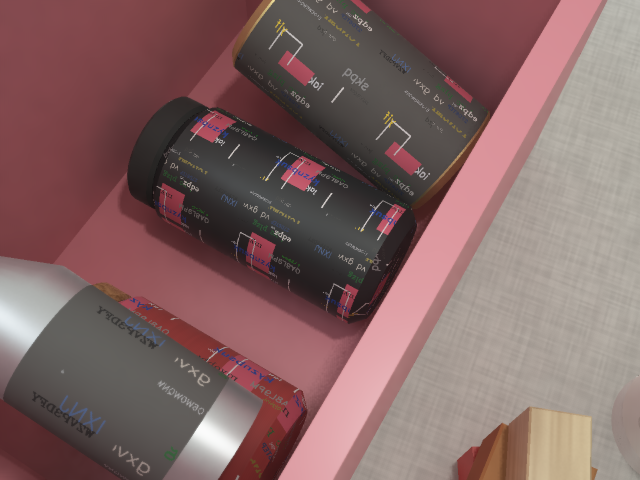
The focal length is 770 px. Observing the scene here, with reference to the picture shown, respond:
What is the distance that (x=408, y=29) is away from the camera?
40.2 cm

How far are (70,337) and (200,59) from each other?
231mm

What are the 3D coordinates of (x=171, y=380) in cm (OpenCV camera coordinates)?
(-5.0, 4.8, 26.1)

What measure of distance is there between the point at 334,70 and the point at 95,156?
0.129 meters

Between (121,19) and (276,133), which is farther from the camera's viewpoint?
(276,133)

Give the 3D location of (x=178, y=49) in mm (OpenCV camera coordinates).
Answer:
(-76, -102, 414)

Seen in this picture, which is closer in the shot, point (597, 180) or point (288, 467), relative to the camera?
point (288, 467)

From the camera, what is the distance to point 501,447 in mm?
296

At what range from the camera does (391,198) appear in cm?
36.4

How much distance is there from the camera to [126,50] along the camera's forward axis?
0.369m

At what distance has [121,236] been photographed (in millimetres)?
412

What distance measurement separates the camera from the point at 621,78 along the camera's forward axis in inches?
18.25

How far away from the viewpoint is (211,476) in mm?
255

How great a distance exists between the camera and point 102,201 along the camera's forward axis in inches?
16.52

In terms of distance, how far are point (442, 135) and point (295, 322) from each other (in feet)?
0.389

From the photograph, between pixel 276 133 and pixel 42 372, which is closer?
pixel 42 372

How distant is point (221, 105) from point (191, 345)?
17.1 centimetres
